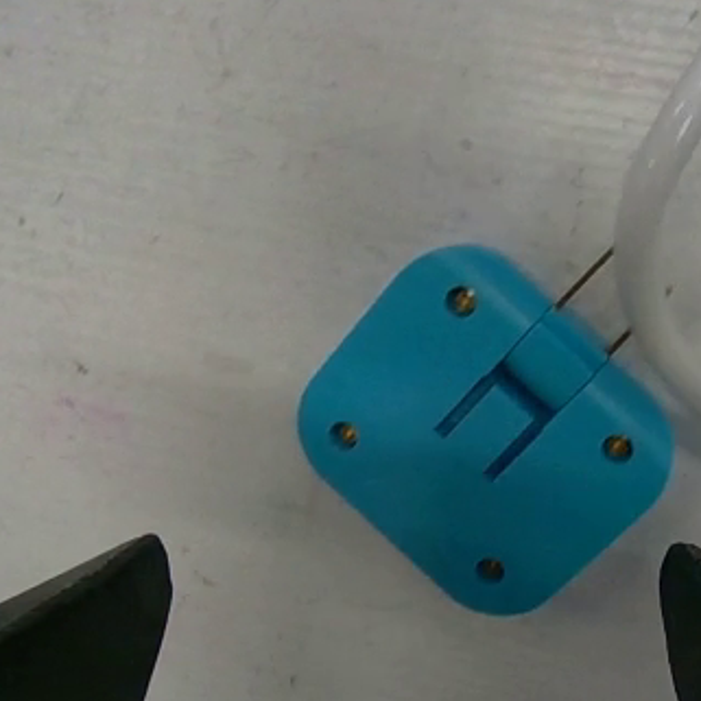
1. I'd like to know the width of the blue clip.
Maybe 6.4 centimetres.
